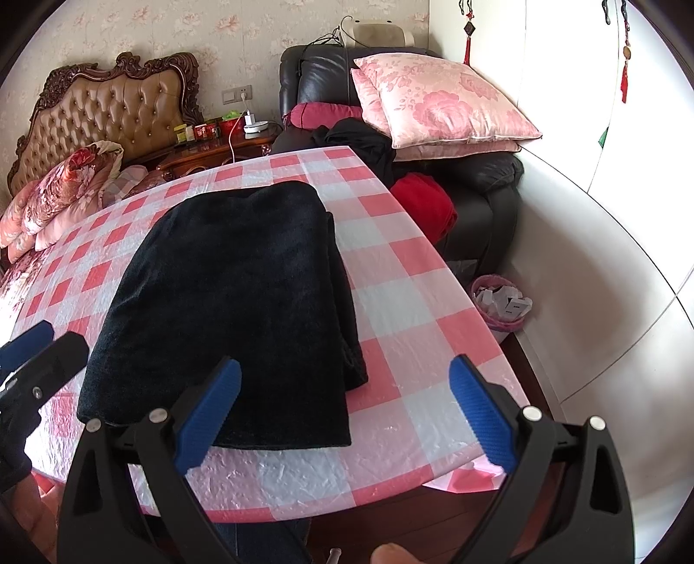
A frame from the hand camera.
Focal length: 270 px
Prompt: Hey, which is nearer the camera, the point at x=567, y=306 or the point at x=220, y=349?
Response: point at x=220, y=349

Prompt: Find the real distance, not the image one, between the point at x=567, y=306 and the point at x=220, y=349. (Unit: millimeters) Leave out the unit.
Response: 959

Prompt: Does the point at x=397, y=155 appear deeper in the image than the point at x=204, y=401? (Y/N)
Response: Y

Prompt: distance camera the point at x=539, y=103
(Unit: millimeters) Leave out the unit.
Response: 560

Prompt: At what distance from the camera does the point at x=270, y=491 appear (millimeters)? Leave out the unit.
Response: 141

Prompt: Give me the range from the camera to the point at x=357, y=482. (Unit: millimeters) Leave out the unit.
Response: 149

